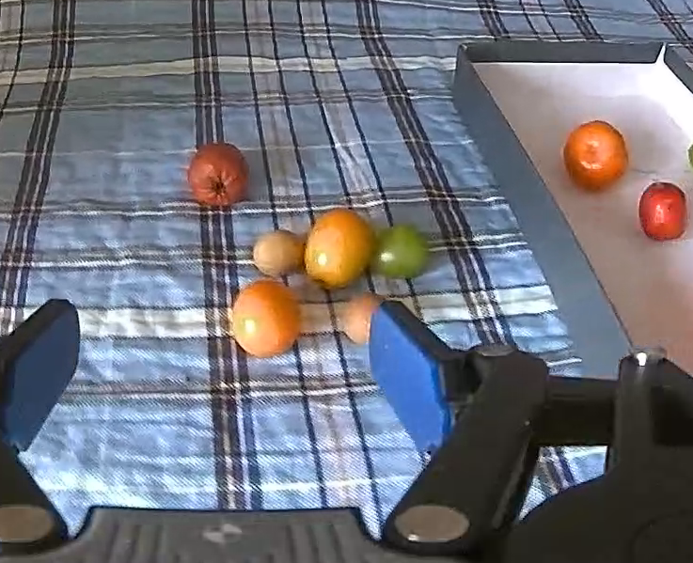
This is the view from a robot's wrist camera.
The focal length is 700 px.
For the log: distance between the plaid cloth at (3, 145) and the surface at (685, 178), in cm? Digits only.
43.6
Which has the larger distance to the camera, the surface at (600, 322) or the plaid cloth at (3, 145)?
plaid cloth at (3, 145)
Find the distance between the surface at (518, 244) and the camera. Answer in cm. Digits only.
37.3
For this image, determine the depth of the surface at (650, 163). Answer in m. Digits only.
0.424
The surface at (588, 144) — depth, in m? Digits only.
0.383
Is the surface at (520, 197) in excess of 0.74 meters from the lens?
Nope
